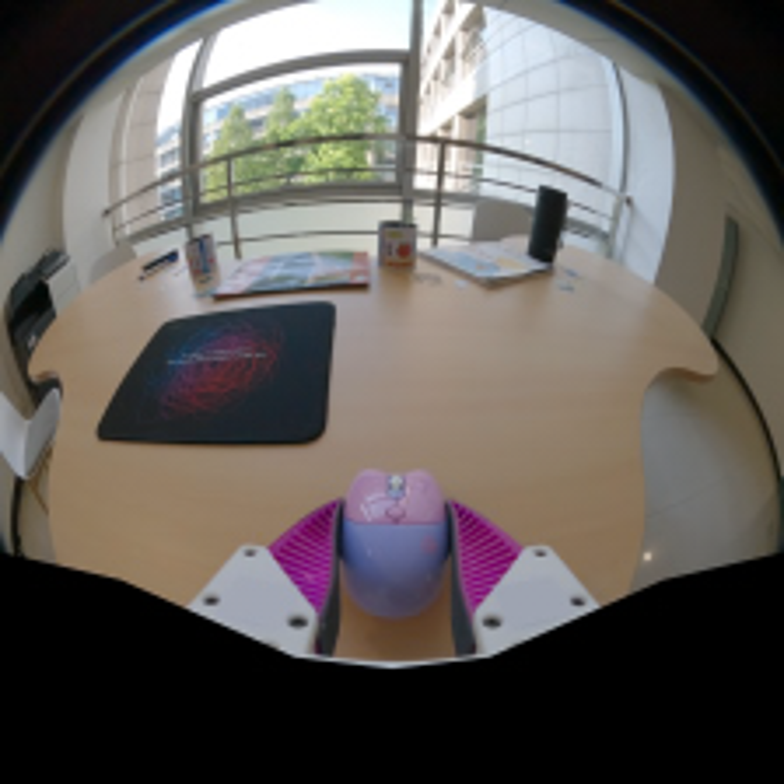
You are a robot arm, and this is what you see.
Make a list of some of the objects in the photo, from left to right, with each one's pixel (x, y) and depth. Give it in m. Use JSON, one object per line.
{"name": "small patterned can", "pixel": [201, 257], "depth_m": 0.521}
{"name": "black mouse pad", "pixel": [250, 376], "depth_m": 0.304}
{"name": "colorful magazine", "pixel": [295, 271], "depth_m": 0.515}
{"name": "small patterned can", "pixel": [397, 243], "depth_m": 0.499}
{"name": "open book", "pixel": [491, 264], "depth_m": 0.578}
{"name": "white chair", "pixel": [495, 218], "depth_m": 1.262}
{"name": "black cylindrical speaker", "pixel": [551, 208], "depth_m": 0.586}

